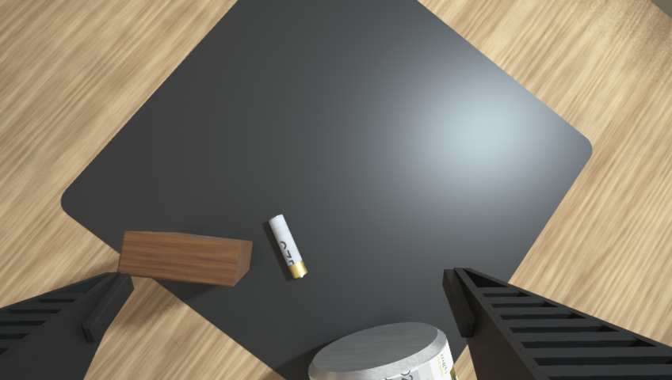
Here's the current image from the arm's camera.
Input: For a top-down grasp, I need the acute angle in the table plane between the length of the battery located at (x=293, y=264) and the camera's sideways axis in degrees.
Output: 66 degrees
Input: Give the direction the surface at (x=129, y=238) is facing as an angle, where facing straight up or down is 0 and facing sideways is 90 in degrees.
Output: 0 degrees
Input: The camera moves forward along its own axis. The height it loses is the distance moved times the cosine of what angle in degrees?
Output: 10 degrees
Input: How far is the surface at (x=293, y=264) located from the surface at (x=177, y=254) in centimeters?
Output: 10.6 cm
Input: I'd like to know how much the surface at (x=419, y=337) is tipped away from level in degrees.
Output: 90 degrees
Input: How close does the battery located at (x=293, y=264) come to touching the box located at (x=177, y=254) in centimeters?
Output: 1.5 cm
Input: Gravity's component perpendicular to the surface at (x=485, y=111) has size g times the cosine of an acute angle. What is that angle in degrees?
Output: 0 degrees
